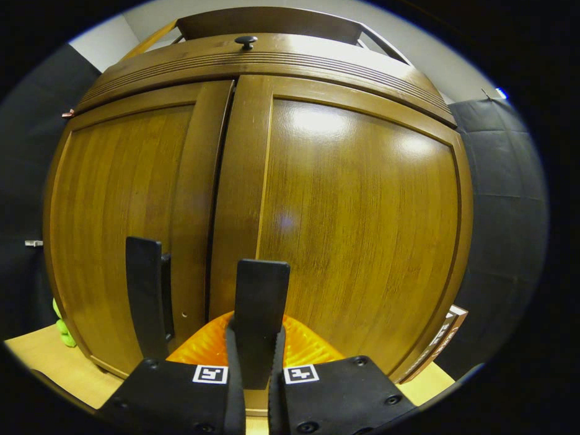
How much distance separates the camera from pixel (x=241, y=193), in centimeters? Somewhere near 14.4 centimeters.
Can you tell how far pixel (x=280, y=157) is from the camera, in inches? Around 5.8 inches.
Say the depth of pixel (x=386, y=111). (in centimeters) Estimated at 15.9 centimeters.
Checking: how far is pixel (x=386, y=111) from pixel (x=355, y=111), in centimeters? Somewhere around 3.8 centimeters.
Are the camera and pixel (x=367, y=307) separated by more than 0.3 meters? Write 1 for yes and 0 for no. 0
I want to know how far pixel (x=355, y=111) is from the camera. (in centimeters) Looks like 15.6 centimeters.
